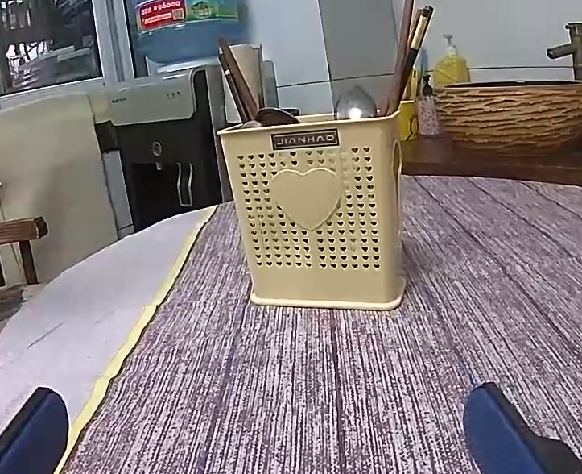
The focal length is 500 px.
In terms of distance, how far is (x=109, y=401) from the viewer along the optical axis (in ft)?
1.02

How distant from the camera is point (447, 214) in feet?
2.02

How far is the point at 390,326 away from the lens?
0.37 meters

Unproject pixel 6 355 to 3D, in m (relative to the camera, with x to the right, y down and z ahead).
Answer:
(-0.254, 0.106, 0.384)

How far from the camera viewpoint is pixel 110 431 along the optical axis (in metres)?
0.28

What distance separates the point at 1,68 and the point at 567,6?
1.43 meters

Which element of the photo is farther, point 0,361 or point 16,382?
point 0,361

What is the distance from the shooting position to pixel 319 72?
1122 millimetres

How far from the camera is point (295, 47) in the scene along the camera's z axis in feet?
3.72

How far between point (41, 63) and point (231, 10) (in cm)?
50.2

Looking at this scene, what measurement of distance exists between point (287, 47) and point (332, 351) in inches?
37.98

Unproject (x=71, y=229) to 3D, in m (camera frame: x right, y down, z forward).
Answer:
(-0.538, -0.021, 1.135)

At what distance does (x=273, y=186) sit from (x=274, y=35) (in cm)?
88.9

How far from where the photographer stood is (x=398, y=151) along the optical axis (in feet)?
1.28

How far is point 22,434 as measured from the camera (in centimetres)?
8.3

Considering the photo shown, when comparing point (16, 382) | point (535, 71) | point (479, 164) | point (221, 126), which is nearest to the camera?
point (16, 382)

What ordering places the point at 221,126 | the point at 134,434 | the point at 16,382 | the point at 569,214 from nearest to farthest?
the point at 134,434
the point at 16,382
the point at 569,214
the point at 221,126

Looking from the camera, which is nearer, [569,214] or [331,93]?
[569,214]

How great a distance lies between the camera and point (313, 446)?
0.25m

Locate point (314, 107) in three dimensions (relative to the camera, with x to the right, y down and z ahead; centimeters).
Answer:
(5.8, -30.9, 116.2)

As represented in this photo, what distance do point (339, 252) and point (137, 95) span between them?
0.86 m

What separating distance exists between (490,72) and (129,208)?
3.458 feet

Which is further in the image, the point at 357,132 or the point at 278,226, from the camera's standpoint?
the point at 278,226
